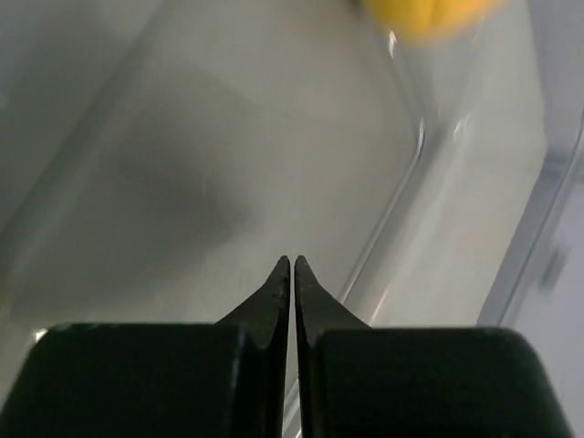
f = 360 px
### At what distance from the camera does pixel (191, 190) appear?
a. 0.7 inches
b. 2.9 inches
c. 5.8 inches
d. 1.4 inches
c

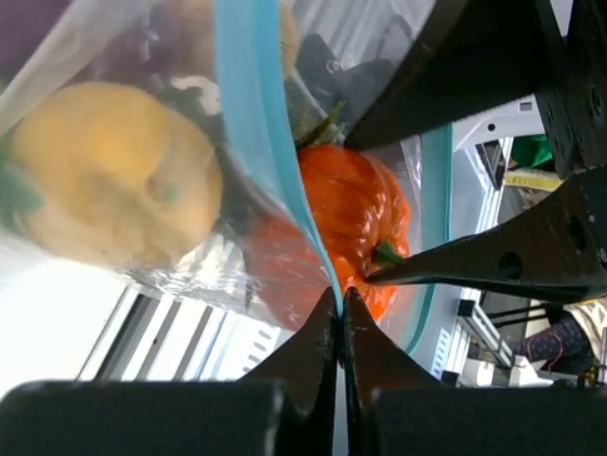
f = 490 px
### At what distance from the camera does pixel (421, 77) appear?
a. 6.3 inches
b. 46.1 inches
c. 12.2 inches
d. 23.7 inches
a

